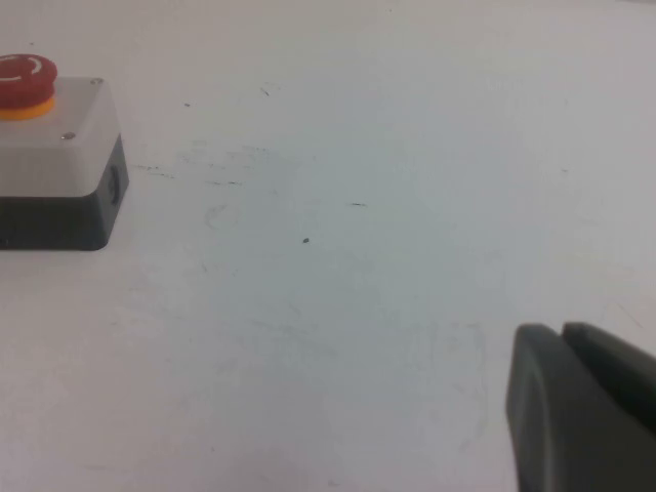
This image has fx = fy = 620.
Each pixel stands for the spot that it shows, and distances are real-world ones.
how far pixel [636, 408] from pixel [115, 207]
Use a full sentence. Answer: The distance from pixel [636, 408] to pixel [115, 207] is 32.9 cm.
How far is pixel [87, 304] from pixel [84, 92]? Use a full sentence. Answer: The 3D distance between pixel [87, 304] and pixel [84, 92] comes to 11.4 cm.
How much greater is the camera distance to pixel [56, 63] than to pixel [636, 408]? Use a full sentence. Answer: The depth of pixel [56, 63] exceeds that of pixel [636, 408] by 44.7 cm.
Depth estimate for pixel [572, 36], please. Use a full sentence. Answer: Seen from the camera, pixel [572, 36] lies at a depth of 61.8 cm.
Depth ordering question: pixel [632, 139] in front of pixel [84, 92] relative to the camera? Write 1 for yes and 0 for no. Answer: 0
